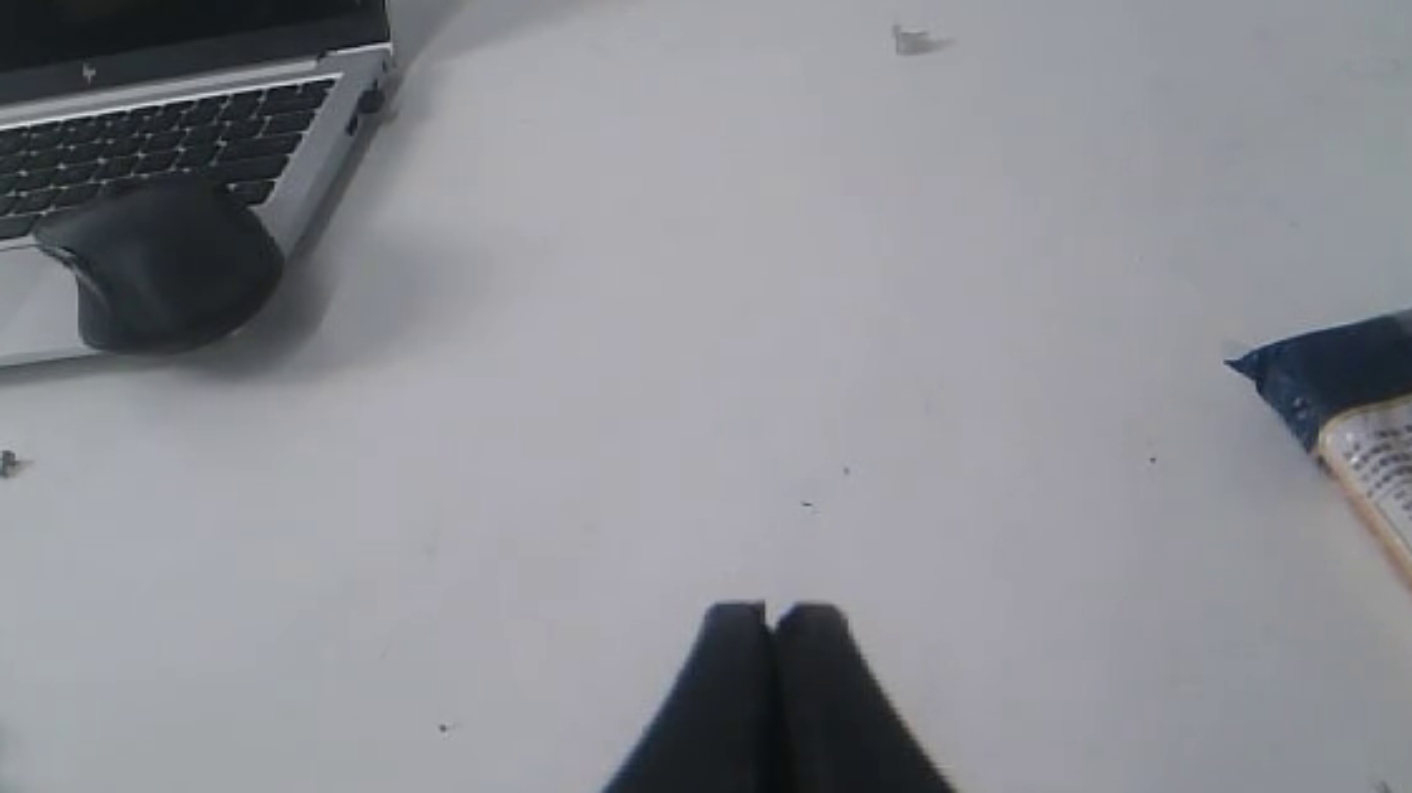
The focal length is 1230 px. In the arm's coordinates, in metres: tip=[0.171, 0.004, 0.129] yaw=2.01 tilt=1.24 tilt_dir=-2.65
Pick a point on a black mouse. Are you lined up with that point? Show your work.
Black mouse: at (157, 263)
Where the gripper would land, going straight down: below the image
Offset right in the image: about -0.212 m
Offset up in the image: about 0.257 m
Image right, in the arm's axes = (cos(yaw), sin(yaw)) = (cos(2.01), sin(2.01)) = (-0.425, 0.905)
Image up, in the arm's axes = (-sin(yaw), cos(yaw)) = (-0.905, -0.425)
Move = offset right * image right + offset up * image up = -0.212 * (-0.425, 0.905) + 0.257 * (-0.905, -0.425) = (-0.142, -0.301) m
Target = tip + move = (0.171, 0.004) + (-0.142, -0.301) = (0.029, -0.297) m
Distance to move = sqrt((-0.142)^2 + (-0.301)^2) = 0.333 m
Lined up (within 0.02 m)? 0.333 >= 0.02, so no
